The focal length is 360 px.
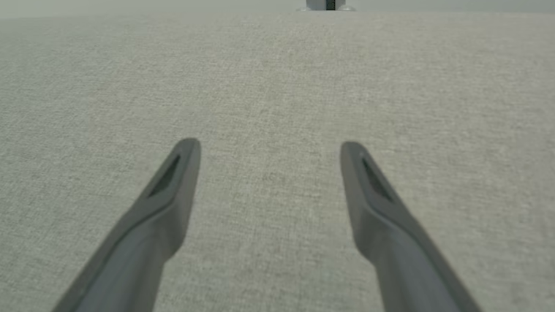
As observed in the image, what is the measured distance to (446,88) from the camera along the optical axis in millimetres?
224

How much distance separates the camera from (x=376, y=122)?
206 mm

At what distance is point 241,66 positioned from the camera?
0.887 ft

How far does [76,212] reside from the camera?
0.600 ft

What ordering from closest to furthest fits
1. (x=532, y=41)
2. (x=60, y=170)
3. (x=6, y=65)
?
(x=60, y=170) < (x=532, y=41) < (x=6, y=65)

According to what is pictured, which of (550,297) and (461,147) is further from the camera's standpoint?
(461,147)

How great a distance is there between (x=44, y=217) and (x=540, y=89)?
290 mm

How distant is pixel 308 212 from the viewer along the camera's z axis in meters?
0.167

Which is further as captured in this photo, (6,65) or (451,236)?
(6,65)

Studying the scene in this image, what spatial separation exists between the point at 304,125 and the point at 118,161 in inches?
4.34

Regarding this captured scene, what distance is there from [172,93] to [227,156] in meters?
0.083

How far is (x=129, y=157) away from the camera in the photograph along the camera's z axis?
0.684 ft

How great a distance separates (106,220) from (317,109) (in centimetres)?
13.2

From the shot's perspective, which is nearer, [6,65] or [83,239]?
[83,239]

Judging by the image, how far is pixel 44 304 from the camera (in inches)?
5.96

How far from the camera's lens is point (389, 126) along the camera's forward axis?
7.99 inches

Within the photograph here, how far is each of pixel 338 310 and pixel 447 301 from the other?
8.0 cm

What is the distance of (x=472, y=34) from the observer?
278mm

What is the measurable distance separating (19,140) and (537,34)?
1.266ft

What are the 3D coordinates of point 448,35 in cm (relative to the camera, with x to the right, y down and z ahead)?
(13.6, -9.6, 28.0)

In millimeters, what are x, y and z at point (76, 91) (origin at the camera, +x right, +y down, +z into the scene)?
(-157, -50, 273)

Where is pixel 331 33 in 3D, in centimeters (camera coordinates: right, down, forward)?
(4.6, -10.6, 30.1)

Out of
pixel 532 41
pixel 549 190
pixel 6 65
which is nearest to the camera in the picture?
pixel 549 190
